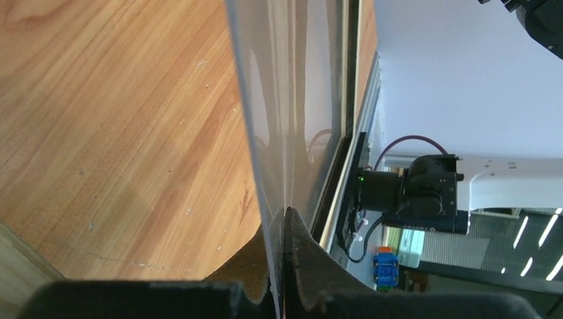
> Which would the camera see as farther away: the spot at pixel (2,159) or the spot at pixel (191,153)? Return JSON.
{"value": "spot at pixel (191,153)"}
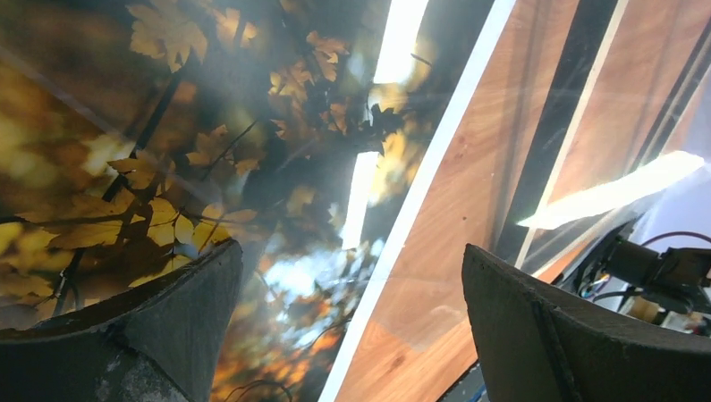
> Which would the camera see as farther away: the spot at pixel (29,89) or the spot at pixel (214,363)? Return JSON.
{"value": "spot at pixel (214,363)"}
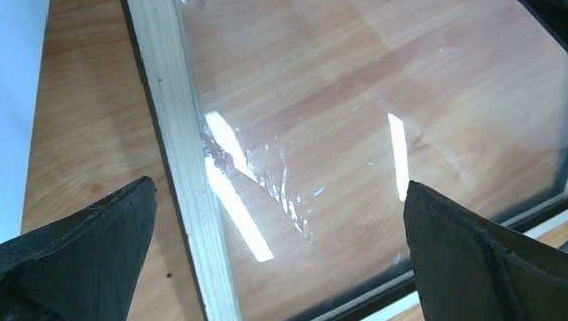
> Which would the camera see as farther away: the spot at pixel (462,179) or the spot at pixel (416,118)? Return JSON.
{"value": "spot at pixel (462,179)"}
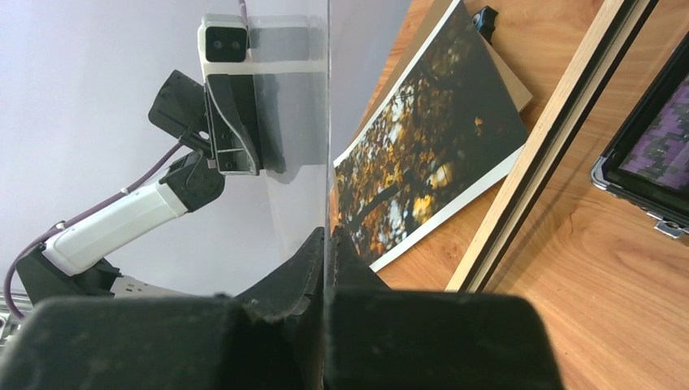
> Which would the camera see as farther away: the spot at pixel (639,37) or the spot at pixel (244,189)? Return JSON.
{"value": "spot at pixel (244,189)"}
